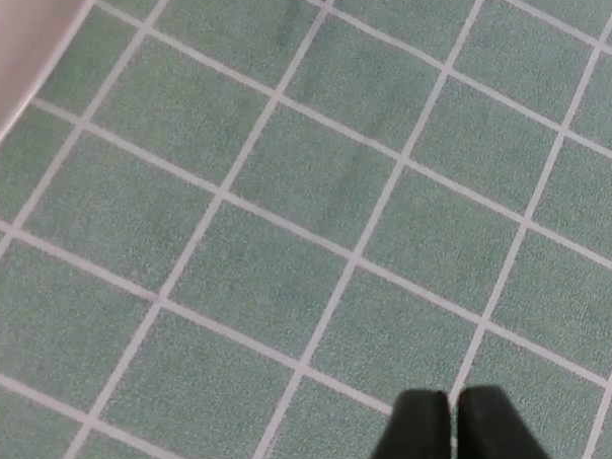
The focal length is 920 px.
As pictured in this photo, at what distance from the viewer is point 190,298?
29.8cm

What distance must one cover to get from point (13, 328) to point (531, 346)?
0.165 m

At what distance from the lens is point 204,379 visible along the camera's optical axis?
29.1 centimetres

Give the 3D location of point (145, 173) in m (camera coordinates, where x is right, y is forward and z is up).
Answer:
(-0.052, 0.309, 0.018)

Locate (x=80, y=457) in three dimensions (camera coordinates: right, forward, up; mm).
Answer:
(-66, 281, -67)

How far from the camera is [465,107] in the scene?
0.330 m

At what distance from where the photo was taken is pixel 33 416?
0.930ft

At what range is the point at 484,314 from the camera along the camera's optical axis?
0.308 m

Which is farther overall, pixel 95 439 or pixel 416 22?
pixel 416 22

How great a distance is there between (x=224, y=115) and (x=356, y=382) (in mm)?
101

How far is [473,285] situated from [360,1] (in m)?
0.113

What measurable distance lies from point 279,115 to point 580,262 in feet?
0.387

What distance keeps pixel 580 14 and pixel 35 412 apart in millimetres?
240

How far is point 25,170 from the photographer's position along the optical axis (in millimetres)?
305

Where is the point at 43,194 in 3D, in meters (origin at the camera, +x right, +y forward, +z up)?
(-0.082, 0.303, 0.011)

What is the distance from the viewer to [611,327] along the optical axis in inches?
12.26

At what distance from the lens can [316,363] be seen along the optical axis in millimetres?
297

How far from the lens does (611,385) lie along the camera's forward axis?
305 millimetres

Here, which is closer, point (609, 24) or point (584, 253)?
point (584, 253)

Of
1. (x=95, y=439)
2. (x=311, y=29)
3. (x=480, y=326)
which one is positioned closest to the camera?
(x=95, y=439)

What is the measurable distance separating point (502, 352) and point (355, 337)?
0.050m

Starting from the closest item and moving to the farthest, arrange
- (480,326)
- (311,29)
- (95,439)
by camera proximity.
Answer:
1. (95,439)
2. (480,326)
3. (311,29)

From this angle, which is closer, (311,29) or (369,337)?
(369,337)
